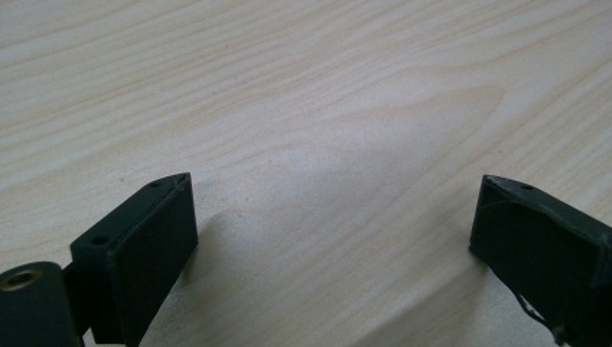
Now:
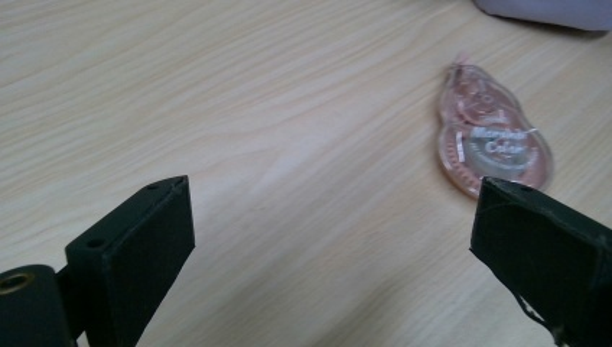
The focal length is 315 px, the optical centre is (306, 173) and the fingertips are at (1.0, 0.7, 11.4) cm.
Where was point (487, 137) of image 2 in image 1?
out of view
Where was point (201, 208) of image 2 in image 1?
[424, 146]
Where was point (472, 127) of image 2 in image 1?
out of view
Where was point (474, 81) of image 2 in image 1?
out of view
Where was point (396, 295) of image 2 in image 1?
out of view
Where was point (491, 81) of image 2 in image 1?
out of view
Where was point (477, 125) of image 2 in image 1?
out of view
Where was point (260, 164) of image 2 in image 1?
[484, 101]
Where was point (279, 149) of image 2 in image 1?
[502, 87]
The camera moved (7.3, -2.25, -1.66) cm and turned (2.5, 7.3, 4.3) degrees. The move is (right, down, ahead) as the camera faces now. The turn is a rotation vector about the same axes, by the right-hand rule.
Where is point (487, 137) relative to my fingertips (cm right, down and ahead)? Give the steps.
Match in image 1: out of view, so can't triangulate
Depth ≈ 15.3 cm
Right of the camera = (x − centre x) × depth / focal length = (487 − 306) × 15.3 / 315 = 8.8 cm
Down from the camera = (y − centre y) × depth / focal length = (137 − 173) × 15.3 / 315 = -1.7 cm
Offset = (right, down, depth) − fingertips = (8.8, -1.7, 15.3) − (1.0, 0.7, 11.4) = (7.8, -2.4, 3.9) cm
Between the fingers? no
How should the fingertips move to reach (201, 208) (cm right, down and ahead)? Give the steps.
Match in image 1: (424, 146)
Lens distortion: small
With the camera's turn undone = (424, 146) rotated by (-2.5, -7.3, -4.3) degrees = (378, 154)
Parallax in x = 378 − 201 = 177 px
Pixels from centre = 378 − 306 = 72 px
Depth = (focal length × move right − pixels from centre × move ahead) / parallax = (315 × 7.3 − 72 × (-1.66)) / 177 = (2299.5 − (-119.52)) / 177 = 2419.02 / 177 = 13.7 cm
Right of the camera = (x − centre x) × depth / focal length = (201 − 306) × 13.7 / 315 = -4.6 cm
Down from the camera = (y − centre y) × depth / focal length = (208 − 173) × 13.7 / 315 = 1.5 cm
Offset = (right, down, depth) − fingertips = (-4.6, 1.5, 13.7) − (1.0, 0.7, 11.4) = (-5.6, 0.8, 2.3) cm
Between the fingers? no
